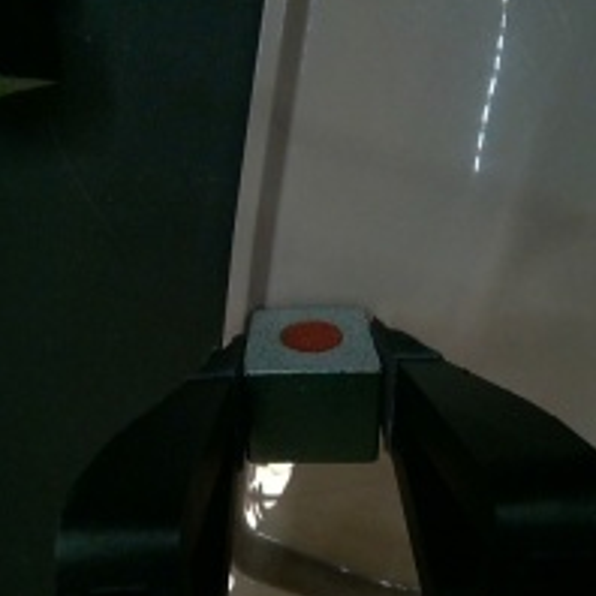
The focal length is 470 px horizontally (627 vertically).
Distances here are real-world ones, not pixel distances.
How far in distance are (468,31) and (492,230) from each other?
0.044 metres

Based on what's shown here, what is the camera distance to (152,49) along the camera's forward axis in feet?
0.459

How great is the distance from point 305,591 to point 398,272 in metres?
0.091

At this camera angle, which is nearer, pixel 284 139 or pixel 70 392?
pixel 284 139

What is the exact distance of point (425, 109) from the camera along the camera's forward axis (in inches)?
5.44

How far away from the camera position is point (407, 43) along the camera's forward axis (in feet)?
0.442

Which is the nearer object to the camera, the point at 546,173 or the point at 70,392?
the point at 546,173

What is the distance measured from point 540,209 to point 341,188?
0.059 m

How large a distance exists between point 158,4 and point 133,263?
60mm

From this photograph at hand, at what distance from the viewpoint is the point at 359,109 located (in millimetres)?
139

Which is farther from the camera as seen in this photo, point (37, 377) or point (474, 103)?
point (37, 377)

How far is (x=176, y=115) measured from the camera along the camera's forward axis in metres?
0.144

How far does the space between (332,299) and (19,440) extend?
0.398 feet

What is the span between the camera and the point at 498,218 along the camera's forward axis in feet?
0.470

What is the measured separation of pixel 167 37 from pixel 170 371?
80 mm

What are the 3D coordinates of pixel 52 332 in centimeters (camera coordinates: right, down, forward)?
(-8.5, 0.9, 16.0)

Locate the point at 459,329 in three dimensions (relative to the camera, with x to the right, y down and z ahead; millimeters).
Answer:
(51, 8, 151)

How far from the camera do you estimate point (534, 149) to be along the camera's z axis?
0.139m

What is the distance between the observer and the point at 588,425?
15.5cm

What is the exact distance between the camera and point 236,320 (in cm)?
14.8

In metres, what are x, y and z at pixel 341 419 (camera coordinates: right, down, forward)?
(0.011, 0.023, 0.118)
